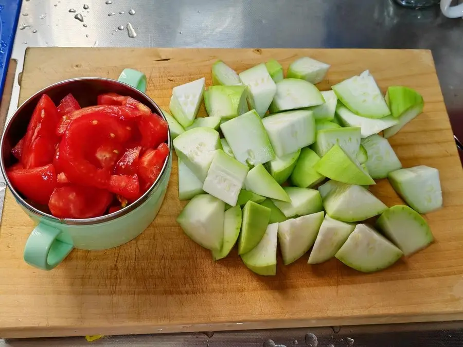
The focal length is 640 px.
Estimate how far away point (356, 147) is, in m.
0.524
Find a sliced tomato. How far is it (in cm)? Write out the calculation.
Position in the image: (94, 109)
Opposite edges: (59, 121), (141, 112)
Size in pixels = √((141 − 59)² + (121 − 112)²) = 82 px
Actual size ≈ 5.8 cm
Depth = focal length × actual size ÷ size in pixels = 640 × 5.8 ÷ 82 = 45.3 cm
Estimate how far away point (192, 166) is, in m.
0.508
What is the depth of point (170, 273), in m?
0.489
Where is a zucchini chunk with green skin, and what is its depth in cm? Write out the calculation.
Position in the image: (368, 250)
Opposite edges: (341, 247), (402, 254)
Size in pixels = √((402 − 341)² + (254 − 247)²) = 61 px
Actual size ≈ 4.8 cm
Depth = focal length × actual size ÷ size in pixels = 640 × 4.8 ÷ 61 = 50.4 cm
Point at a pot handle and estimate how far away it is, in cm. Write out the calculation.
Position in the image: (46, 247)
Opposite edges: (26, 262), (61, 233)
Size in pixels = √((61 − 26)² + (262 − 233)²) = 45 px
Actual size ≈ 3.1 cm
Depth = focal length × actual size ÷ size in pixels = 640 × 3.1 ÷ 45 = 44.1 cm
